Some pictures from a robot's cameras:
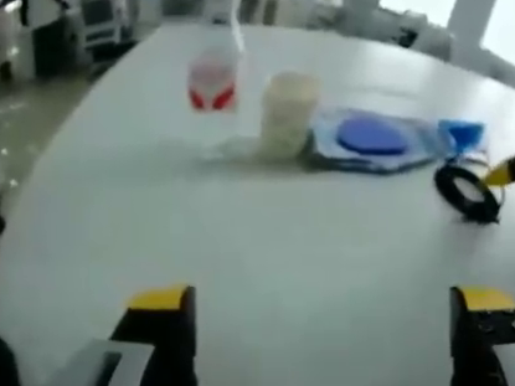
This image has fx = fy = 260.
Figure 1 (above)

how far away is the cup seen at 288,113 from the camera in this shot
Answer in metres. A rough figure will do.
0.25m
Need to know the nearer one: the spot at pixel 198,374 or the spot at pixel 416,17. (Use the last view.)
the spot at pixel 198,374
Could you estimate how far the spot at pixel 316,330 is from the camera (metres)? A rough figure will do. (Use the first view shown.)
0.16m
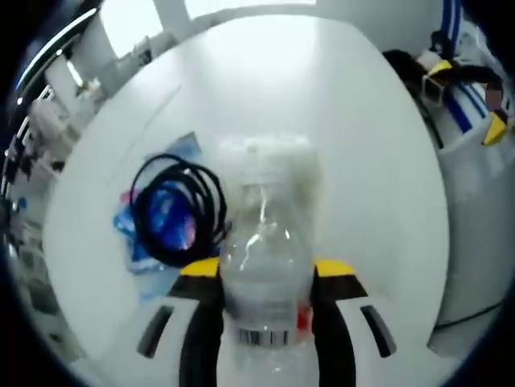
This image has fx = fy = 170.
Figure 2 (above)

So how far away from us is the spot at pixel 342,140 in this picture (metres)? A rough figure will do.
0.22m
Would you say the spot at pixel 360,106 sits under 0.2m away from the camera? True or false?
false
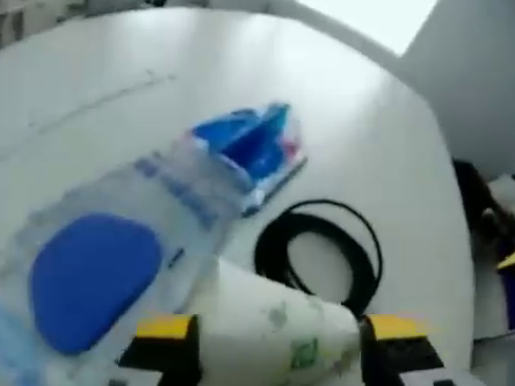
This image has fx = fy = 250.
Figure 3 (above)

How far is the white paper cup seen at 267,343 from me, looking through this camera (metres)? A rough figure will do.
0.09m
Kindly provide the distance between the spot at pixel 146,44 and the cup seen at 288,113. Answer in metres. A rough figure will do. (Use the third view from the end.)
0.63m
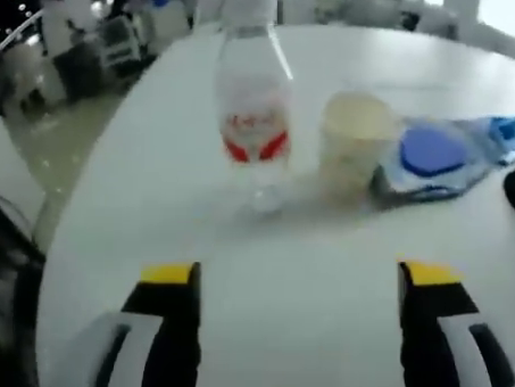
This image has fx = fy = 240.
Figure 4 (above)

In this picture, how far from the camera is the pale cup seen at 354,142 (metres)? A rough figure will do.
0.16m
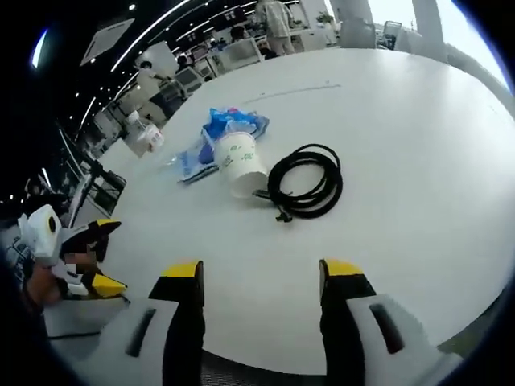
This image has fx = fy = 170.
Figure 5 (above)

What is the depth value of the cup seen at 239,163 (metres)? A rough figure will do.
0.22m
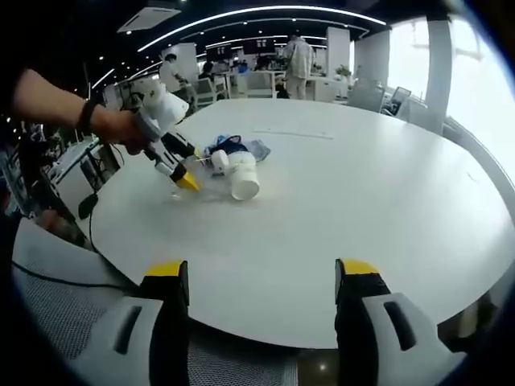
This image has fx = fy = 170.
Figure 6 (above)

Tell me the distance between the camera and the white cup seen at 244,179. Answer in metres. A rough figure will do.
0.30m
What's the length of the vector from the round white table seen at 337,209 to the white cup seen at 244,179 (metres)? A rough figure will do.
0.18m
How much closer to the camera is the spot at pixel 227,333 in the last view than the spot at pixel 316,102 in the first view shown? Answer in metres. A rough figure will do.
0.10m
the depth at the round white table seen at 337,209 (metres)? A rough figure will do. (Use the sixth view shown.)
0.30m
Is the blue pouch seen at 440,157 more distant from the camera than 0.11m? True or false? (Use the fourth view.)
true
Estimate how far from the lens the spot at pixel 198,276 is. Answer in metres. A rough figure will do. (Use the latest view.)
0.22m
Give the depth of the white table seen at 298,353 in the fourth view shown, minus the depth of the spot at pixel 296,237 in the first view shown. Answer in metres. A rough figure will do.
-0.08m
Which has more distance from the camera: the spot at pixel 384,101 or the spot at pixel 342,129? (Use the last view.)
the spot at pixel 384,101
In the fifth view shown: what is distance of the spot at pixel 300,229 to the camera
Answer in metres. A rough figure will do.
0.19m
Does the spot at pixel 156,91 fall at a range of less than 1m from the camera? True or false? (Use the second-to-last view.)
false
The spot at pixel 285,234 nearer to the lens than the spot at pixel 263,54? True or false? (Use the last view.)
true
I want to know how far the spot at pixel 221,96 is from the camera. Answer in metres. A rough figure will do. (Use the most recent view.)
2.82m
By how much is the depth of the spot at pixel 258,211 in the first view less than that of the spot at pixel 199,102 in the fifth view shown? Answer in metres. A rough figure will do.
0.42m
